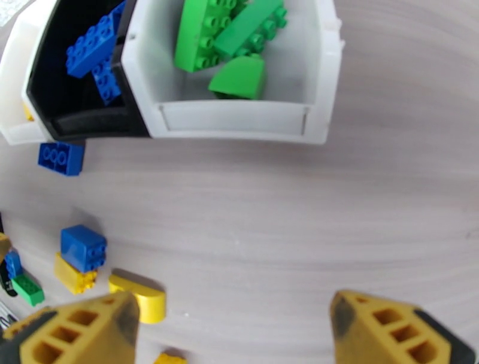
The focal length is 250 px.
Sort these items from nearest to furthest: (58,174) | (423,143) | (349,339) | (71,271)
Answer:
(349,339) < (423,143) < (71,271) < (58,174)

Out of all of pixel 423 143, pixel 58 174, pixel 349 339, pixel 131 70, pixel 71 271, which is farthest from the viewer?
pixel 58 174

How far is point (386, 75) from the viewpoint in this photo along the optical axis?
0.165 metres

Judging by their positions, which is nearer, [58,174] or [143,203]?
[143,203]

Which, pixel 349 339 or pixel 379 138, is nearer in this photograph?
pixel 349 339

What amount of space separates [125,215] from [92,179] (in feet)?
0.178

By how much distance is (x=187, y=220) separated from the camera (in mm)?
201

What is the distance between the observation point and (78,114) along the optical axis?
0.549 ft

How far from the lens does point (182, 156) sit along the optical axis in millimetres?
200

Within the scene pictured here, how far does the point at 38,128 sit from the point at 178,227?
0.179 meters

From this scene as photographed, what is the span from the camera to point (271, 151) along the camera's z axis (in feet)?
0.612

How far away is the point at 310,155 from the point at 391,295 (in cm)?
14.6

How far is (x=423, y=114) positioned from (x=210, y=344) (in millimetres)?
288

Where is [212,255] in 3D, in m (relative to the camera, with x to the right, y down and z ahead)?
(-0.021, 0.058, 0.199)

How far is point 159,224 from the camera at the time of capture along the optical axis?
0.678 ft

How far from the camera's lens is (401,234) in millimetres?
169

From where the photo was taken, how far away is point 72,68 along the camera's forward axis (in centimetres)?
17.1

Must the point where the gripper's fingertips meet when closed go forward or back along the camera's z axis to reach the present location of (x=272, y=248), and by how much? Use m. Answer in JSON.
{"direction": "forward", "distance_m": 0.100}

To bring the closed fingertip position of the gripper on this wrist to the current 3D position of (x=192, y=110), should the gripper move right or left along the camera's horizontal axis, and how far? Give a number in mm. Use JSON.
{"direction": "left", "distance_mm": 31}

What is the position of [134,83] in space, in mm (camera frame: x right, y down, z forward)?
(-63, -61, 134)

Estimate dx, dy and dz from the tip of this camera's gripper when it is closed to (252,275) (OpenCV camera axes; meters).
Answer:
(0.009, 0.025, 0.104)

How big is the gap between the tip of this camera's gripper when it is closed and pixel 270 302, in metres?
0.117

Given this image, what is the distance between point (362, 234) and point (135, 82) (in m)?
0.194

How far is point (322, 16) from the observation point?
10.0cm

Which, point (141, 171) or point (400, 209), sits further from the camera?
point (141, 171)

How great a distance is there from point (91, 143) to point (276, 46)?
197 mm

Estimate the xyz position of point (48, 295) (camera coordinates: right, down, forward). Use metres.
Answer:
(-0.278, 0.165, 0.251)
